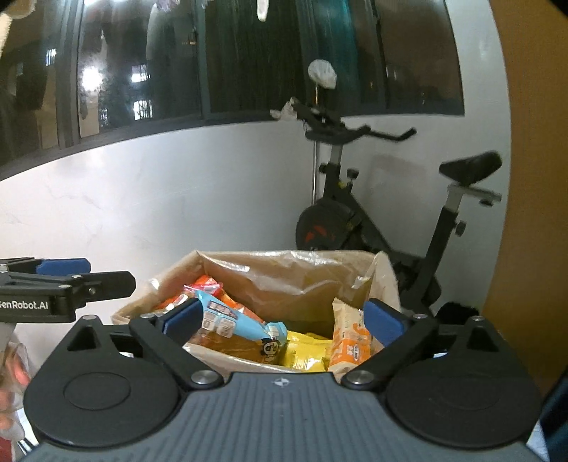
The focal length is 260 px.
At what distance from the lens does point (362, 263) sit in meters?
0.359

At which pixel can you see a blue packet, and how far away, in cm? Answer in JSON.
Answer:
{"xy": [245, 323], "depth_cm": 26.9}

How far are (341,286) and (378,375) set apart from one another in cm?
31.8

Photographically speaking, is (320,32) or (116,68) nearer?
(116,68)

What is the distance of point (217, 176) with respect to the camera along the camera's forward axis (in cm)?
129.6

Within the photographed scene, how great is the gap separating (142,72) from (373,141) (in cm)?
123.4

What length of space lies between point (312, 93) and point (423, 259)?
1.194 metres

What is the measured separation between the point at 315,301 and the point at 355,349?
0.140 meters

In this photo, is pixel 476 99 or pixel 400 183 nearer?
pixel 476 99

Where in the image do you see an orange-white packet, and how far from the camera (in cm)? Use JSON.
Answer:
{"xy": [350, 338], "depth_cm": 26.0}

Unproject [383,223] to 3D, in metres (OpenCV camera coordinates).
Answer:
(0.534, -0.064, 1.331)

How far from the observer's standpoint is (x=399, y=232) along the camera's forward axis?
1.262m

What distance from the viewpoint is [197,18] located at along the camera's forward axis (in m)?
1.041

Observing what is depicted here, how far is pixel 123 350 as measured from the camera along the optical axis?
7.2 centimetres

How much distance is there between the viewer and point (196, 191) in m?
1.242

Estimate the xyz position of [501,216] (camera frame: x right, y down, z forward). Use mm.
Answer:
(901, -77, 811)

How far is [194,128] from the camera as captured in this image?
1.169 metres

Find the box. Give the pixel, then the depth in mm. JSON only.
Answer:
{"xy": [277, 274], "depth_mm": 393}

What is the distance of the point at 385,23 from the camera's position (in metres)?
1.002
